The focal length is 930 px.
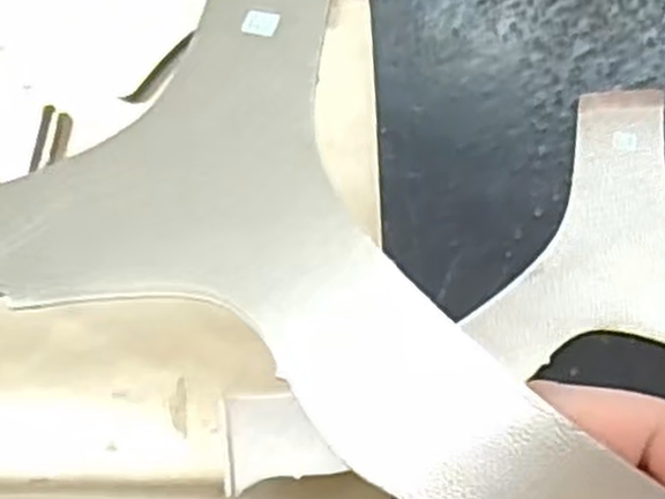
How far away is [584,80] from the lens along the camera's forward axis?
31.0 cm

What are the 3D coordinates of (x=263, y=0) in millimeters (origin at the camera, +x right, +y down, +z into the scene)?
(-13, -51, 198)

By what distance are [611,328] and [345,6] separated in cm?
15.7

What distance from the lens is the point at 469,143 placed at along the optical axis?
31.6cm

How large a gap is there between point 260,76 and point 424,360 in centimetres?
7.1

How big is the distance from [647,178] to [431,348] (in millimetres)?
175

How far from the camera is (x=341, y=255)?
165 mm

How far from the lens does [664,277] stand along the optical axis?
0.297 meters

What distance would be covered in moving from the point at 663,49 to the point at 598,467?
198 mm

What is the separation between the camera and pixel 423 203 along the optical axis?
1.045ft

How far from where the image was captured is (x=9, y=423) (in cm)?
36.8

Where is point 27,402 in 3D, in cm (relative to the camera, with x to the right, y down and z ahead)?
(-11.8, 6.0, 36.9)

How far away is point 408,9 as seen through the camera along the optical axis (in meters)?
0.324

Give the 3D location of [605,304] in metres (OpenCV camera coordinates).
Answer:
(0.091, 0.018, 0.300)

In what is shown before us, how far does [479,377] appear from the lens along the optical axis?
0.498 ft

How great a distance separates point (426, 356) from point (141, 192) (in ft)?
0.220

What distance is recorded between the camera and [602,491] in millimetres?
151
